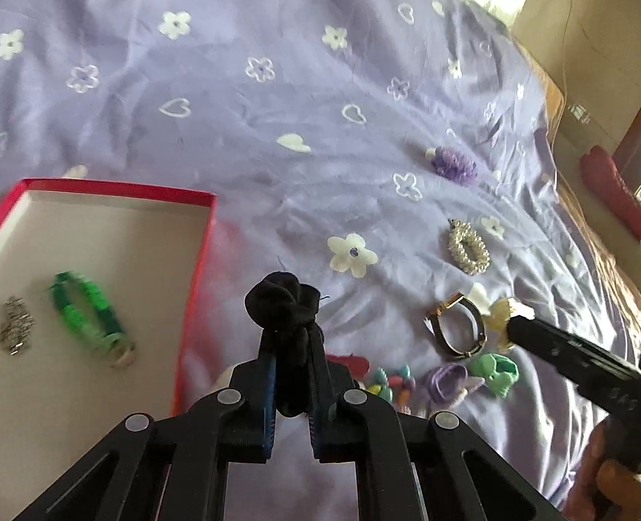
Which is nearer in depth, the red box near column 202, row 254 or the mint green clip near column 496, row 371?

The red box.

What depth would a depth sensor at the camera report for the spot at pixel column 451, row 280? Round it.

28 centimetres.

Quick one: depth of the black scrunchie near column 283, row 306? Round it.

11 centimetres.

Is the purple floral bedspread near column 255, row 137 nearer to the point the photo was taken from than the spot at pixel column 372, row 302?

No.

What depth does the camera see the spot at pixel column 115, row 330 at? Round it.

15 centimetres.

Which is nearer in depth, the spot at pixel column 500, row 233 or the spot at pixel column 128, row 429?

The spot at pixel column 128, row 429.

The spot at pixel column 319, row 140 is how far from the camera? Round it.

34 centimetres.

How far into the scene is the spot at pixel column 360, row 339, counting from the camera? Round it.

21 centimetres.

